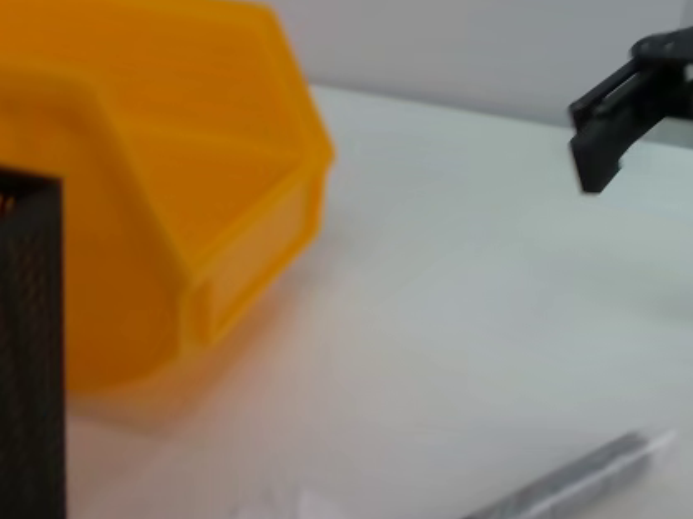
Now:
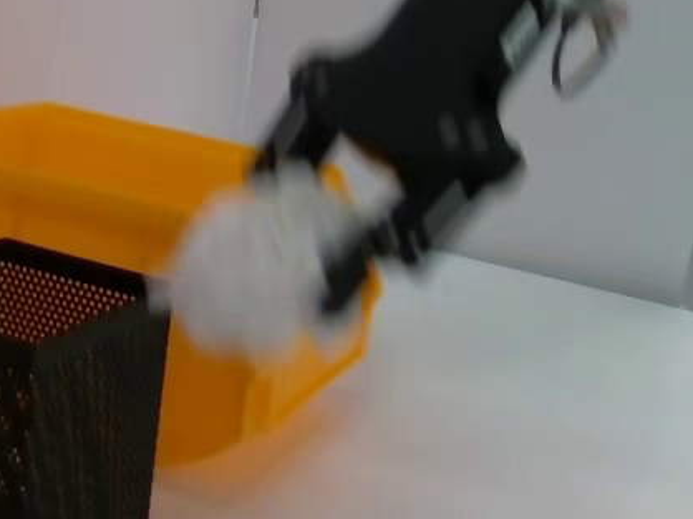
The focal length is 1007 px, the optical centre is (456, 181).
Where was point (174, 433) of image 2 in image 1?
[93, 351]
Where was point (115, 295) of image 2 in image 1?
out of view
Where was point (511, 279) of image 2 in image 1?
[472, 130]
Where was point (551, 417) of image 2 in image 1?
[537, 290]
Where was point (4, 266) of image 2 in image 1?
out of view
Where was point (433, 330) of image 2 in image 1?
[392, 195]
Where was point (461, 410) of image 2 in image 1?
[435, 289]
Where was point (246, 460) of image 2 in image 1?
[186, 371]
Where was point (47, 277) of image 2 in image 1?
out of view
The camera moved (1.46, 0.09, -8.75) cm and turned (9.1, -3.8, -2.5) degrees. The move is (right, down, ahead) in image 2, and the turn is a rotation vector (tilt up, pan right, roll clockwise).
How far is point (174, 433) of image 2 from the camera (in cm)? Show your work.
In image 1: (93, 351)
Lens distortion: small
Corrected for the turn = (93, 351) rotated by (-9.1, 3.8, 2.5) degrees = (144, 501)
Disparity in y = 501 - 433 = 68 px
Pixels from centre = 501 - 181 = 320 px
Depth = (focal length * move down - pixels from centre * move ahead) / disparity = (1007 * 0.09 - 320 * (-8.75)) / 68 = (90.63 - (-2800)) / 68 = 2890.63 / 68 = 42.5 cm
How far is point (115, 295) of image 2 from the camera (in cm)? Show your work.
In image 1: out of view, so can't triangulate
Depth: about 35.3 cm
